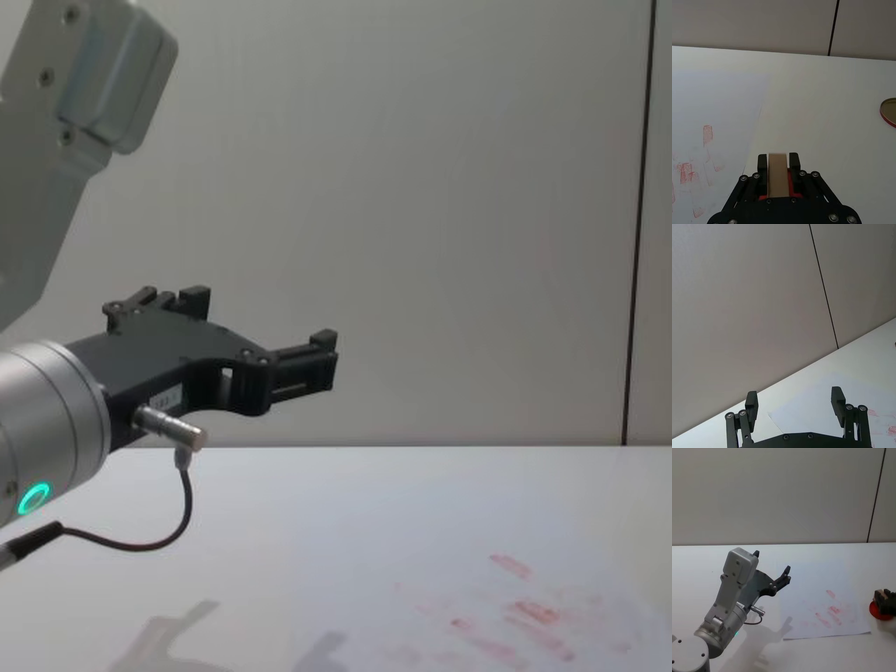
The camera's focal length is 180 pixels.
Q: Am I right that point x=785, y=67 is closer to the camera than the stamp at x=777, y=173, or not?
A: No
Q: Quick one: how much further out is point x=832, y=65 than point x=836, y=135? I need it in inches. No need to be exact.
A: 5
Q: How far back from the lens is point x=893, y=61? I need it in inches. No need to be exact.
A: 15
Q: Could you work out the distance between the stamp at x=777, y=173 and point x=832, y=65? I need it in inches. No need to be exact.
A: 11
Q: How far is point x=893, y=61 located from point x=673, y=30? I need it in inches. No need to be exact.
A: 20
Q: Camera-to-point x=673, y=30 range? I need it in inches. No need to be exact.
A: 17
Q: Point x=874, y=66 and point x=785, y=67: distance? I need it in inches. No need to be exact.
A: 7
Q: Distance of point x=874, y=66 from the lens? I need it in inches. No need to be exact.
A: 15
